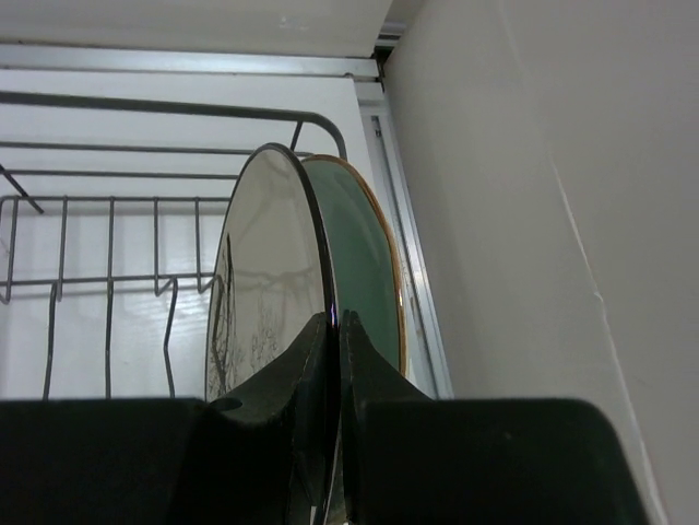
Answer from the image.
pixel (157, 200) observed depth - 34.8 centimeters
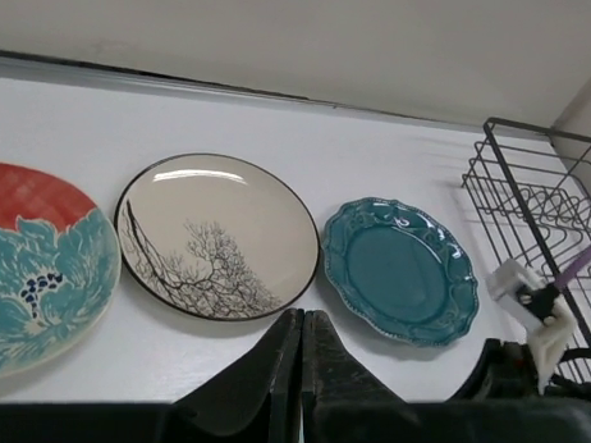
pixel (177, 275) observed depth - 50.0 centimeters
